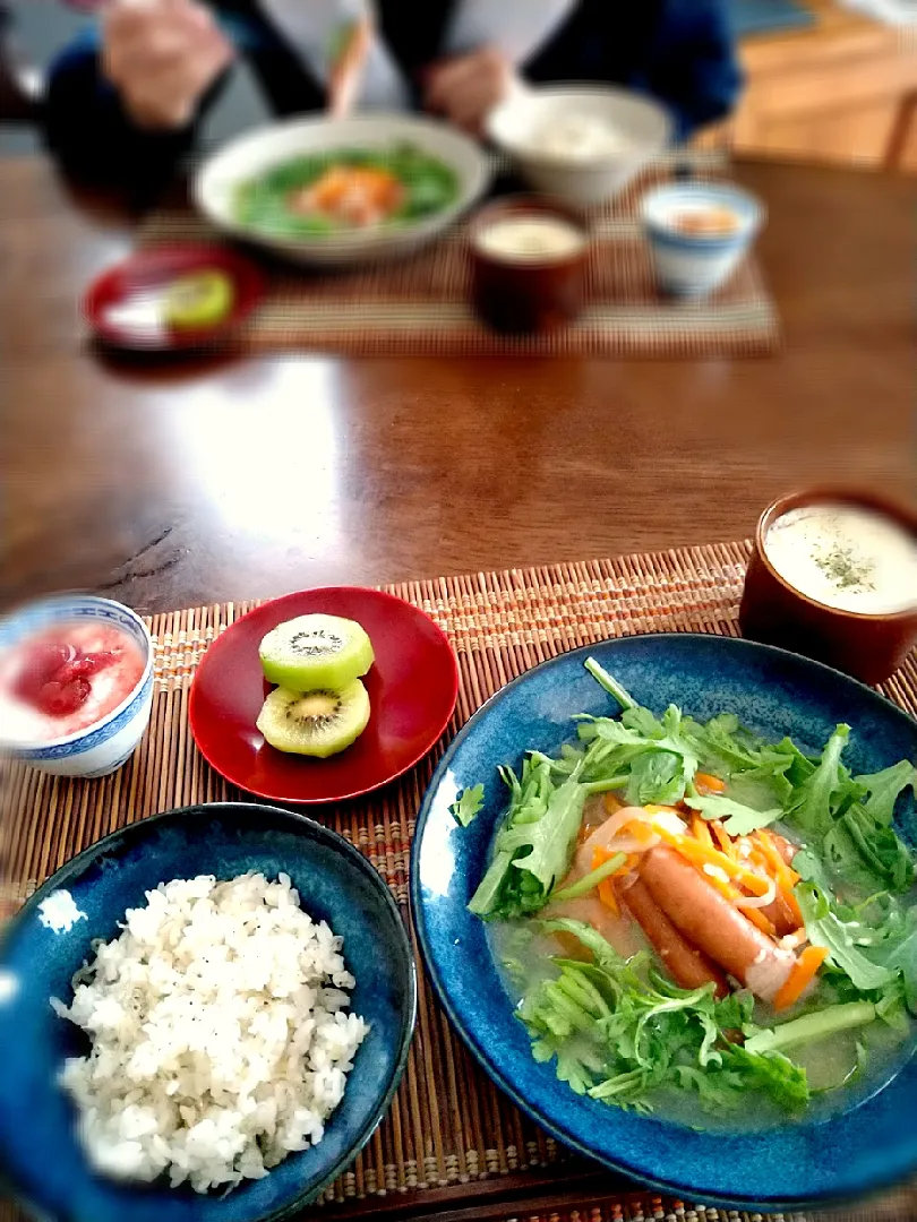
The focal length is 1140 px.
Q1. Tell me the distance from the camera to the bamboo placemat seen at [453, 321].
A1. about 0.798 m

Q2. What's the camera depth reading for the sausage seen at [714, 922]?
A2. about 0.490 m

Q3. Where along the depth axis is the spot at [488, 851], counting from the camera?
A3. about 0.535 m

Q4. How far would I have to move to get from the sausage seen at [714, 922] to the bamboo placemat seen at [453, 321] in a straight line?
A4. about 0.470 m

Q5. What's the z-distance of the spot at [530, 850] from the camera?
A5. about 0.523 m

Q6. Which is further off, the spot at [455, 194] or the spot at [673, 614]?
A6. the spot at [455, 194]

